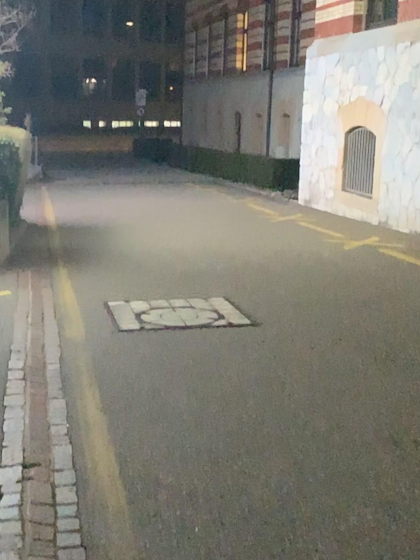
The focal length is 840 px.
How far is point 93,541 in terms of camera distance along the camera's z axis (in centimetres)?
313

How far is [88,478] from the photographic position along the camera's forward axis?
3.66 meters

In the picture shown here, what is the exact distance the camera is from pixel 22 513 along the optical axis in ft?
10.8

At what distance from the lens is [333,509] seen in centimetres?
340

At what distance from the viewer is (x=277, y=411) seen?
4500mm

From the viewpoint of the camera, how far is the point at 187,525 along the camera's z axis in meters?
3.27

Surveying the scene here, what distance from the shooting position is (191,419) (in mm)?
4382

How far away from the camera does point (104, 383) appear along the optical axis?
488 centimetres

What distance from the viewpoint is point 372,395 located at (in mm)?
4725
